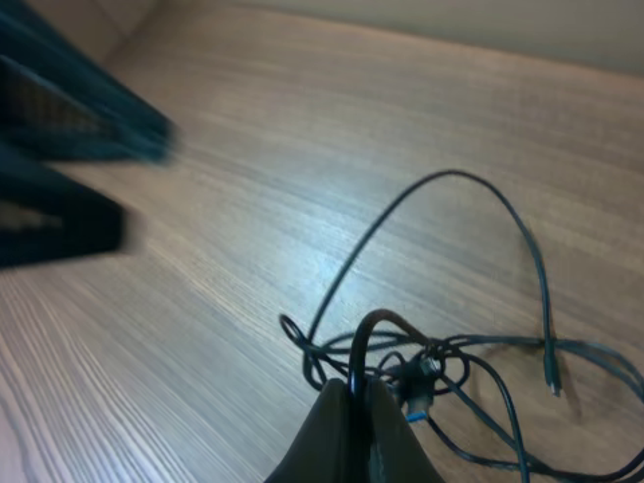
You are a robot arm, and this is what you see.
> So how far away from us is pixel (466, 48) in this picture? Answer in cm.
About 46.3 cm from the camera.
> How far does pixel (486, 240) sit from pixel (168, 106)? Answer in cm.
Looks like 50.1 cm.
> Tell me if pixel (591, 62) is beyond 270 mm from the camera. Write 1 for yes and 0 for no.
1
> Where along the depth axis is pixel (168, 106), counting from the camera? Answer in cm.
64.8 cm from the camera.
